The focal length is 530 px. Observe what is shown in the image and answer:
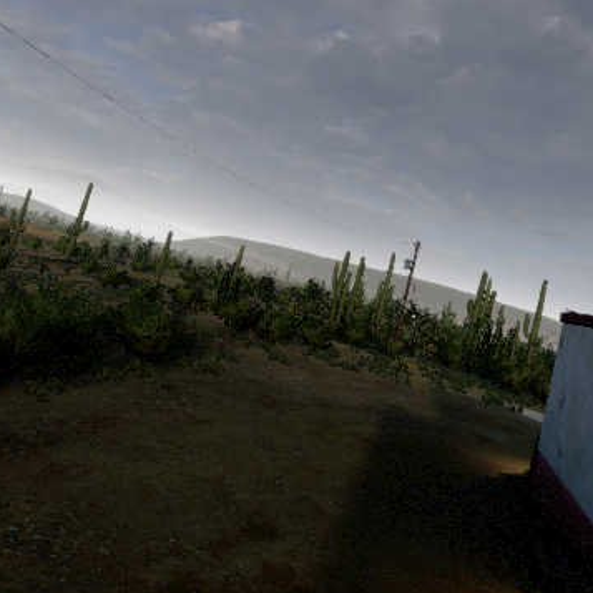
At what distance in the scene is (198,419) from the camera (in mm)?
12856

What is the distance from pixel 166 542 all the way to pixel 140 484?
1667 millimetres

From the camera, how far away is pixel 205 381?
1738 centimetres

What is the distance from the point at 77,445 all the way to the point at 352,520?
4.79m

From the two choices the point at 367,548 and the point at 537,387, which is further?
the point at 537,387

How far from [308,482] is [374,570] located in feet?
9.13

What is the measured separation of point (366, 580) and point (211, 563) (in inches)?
79.9

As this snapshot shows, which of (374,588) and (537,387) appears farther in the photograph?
(537,387)

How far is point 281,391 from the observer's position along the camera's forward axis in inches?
704

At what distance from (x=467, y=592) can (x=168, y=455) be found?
5.31 metres

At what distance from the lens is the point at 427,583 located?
785 cm

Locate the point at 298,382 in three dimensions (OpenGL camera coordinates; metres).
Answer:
(0.21, -2.98, -20.20)

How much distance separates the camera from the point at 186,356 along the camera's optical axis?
66.9 feet

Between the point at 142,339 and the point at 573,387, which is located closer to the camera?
the point at 573,387

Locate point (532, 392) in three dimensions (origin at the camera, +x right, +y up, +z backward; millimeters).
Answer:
(15032, -5932, -33455)

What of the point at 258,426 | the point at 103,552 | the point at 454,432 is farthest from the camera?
the point at 454,432

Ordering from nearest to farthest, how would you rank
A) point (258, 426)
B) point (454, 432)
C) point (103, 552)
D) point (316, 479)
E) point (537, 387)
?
point (103, 552) < point (316, 479) < point (258, 426) < point (454, 432) < point (537, 387)

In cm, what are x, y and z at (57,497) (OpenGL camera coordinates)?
(-312, -258, -808)

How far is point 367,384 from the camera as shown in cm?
2411

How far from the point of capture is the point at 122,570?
22.2 ft

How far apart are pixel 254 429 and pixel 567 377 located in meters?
7.17

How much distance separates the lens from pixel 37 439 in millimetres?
10055

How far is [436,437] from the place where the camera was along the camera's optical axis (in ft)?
51.7
